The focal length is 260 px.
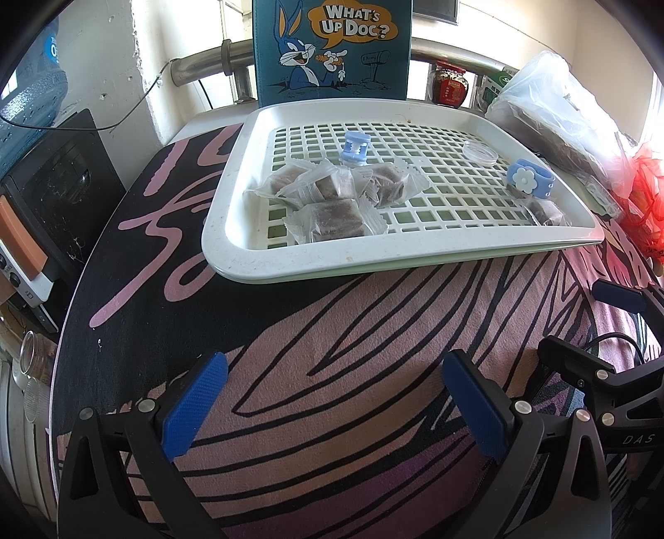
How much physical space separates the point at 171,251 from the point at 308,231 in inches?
4.19

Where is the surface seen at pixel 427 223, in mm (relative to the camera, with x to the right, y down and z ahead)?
(60, -35, 151)

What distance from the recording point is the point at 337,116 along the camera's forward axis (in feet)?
0.847

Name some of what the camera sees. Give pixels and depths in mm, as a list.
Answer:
- patterned cloth (332, 332): 122 mm
- white slotted tray (232, 252): 105 mm

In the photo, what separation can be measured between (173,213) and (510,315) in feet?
0.847

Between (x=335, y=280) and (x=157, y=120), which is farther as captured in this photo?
(x=157, y=120)

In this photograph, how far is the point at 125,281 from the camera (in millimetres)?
138

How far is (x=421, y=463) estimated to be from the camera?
8.3 cm

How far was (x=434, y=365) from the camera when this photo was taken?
0.364 ft

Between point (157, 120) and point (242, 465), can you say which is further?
point (157, 120)

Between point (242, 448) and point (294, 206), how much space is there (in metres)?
0.127

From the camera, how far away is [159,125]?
29.3 cm

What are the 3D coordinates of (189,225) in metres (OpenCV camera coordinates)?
(-0.109, -0.040, 0.170)

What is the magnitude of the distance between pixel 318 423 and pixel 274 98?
1.435ft

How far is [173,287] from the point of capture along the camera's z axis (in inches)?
5.35

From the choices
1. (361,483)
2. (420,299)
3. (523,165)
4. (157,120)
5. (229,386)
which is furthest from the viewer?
(157,120)

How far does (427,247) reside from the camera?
0.341 feet

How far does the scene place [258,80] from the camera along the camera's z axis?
0.300 m
